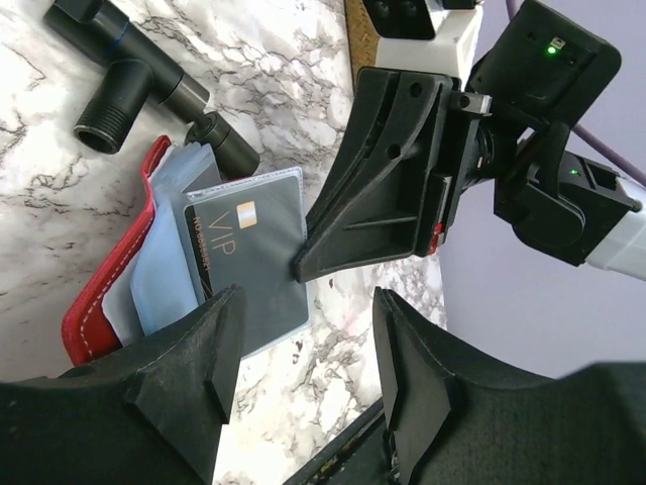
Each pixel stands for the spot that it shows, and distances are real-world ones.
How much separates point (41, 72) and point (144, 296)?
13.3 centimetres

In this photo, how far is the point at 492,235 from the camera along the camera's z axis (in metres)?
0.761

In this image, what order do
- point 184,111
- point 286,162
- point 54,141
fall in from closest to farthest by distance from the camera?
point 54,141 < point 184,111 < point 286,162

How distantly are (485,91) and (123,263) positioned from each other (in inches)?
9.45

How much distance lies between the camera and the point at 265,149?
314mm

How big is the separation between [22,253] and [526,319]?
2.544 feet

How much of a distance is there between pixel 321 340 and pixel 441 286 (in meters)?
0.473

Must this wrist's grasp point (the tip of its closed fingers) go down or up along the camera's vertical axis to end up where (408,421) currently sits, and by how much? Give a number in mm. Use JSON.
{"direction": "down", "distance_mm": 23}

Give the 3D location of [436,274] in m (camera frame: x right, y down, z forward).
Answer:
(0.208, 0.051, 0.748)

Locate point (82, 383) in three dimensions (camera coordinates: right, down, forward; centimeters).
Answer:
(-3.8, 2.1, 6.1)

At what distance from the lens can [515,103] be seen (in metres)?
0.251

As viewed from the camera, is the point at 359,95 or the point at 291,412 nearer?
the point at 359,95

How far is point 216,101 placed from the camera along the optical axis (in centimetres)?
27.0

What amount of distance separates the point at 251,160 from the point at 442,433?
0.708ft

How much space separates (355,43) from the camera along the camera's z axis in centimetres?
47.9

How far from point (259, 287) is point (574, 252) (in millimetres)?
231

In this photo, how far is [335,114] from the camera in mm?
433

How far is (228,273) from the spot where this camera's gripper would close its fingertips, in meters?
0.046

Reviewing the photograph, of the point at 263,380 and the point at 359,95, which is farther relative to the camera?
the point at 263,380

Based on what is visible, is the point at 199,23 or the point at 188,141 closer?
the point at 188,141

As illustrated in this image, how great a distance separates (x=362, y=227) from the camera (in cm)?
21.8

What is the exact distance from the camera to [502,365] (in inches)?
3.10

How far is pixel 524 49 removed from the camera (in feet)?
0.772

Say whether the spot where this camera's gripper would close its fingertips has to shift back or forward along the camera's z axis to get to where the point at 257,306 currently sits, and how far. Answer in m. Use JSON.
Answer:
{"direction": "forward", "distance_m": 0.043}

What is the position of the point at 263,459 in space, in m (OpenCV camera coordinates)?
(-0.043, 0.147, 0.273)

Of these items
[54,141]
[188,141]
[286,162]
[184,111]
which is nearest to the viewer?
[54,141]

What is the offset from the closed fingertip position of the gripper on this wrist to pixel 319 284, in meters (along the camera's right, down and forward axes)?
(0.000, 0.015, 0.217)
